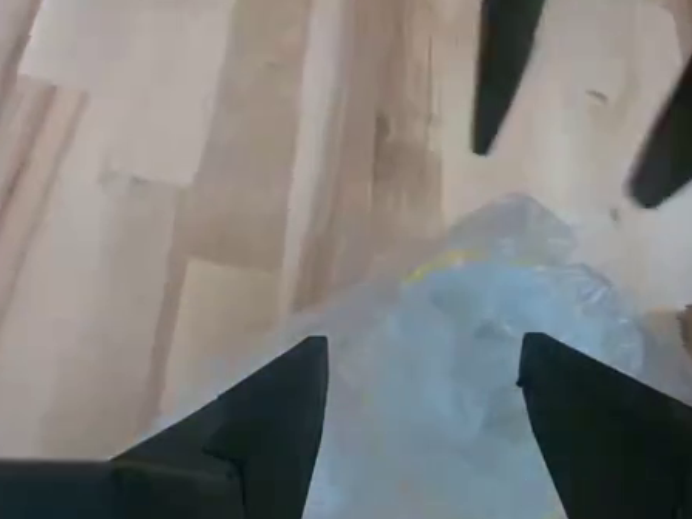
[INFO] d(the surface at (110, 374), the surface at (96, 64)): 15.9 centimeters.
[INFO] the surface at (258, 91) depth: 29.0 centimeters.
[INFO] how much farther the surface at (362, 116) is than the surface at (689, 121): 20.1 centimeters.
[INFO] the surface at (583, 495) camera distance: 7.8 centimeters.
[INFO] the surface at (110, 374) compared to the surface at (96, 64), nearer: The surface at (110, 374).
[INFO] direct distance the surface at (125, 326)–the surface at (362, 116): 17.7 centimeters.
